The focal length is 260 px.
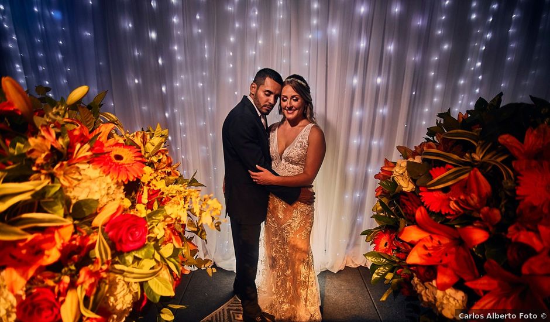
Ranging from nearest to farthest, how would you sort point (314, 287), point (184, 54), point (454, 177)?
point (454, 177), point (314, 287), point (184, 54)

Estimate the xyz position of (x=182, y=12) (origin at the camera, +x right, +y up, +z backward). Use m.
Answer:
(-0.77, 1.22, -2.17)

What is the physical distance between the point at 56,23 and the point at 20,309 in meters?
2.70

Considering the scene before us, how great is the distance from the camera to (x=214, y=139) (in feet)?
7.88

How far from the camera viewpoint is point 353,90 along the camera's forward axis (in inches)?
90.4

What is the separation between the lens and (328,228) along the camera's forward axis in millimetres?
2557

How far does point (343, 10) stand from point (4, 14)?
2.91 metres

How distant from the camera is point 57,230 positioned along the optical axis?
0.52m

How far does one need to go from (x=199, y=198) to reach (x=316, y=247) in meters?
2.02

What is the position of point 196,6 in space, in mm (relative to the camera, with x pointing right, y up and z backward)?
(-641, 1264, -2154)

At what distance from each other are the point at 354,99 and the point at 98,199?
6.98 feet

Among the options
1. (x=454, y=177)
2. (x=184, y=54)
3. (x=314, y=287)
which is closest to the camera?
(x=454, y=177)

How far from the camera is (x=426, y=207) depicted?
2.45 feet

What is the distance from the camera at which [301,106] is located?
1.70m

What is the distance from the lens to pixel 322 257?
257cm

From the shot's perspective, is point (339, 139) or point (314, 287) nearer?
point (314, 287)

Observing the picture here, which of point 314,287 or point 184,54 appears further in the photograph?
point 184,54

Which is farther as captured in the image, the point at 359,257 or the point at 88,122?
the point at 359,257

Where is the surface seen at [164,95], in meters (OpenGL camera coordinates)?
(-0.99, 0.59, -2.34)

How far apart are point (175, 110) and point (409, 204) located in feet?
6.98

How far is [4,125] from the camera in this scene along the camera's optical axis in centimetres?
54

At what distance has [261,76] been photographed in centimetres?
174

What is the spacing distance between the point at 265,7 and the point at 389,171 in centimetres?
178
